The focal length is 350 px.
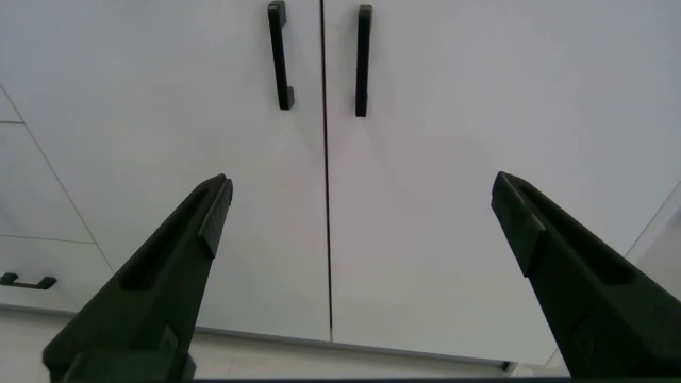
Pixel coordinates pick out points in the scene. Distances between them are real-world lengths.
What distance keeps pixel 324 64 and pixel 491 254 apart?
0.352 meters

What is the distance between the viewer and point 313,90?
373 mm

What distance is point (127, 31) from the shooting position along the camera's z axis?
35.4cm

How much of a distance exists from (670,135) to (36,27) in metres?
0.681

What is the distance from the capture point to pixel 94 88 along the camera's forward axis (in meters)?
0.400

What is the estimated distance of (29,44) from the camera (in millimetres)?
376

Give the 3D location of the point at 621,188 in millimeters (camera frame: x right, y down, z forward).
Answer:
(338, -6, 407)

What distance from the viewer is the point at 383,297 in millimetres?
584

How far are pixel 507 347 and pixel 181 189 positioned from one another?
62.2 cm

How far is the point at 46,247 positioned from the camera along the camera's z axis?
60.6 cm

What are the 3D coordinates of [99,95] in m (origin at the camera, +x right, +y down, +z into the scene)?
(-0.281, -0.116, 0.404)

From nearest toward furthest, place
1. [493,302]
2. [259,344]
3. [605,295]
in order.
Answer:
[605,295], [493,302], [259,344]

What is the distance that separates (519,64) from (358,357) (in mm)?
621

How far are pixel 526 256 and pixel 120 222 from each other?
0.588 meters

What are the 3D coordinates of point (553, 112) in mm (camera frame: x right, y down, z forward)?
(227, -86, 360)

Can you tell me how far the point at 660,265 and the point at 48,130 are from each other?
0.873 metres

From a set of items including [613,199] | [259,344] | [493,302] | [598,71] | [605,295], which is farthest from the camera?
[259,344]

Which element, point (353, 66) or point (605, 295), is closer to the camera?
point (605, 295)

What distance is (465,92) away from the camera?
357 mm

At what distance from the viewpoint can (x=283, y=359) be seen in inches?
28.21

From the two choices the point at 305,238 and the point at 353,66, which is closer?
the point at 353,66

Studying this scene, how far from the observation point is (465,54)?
33.4cm
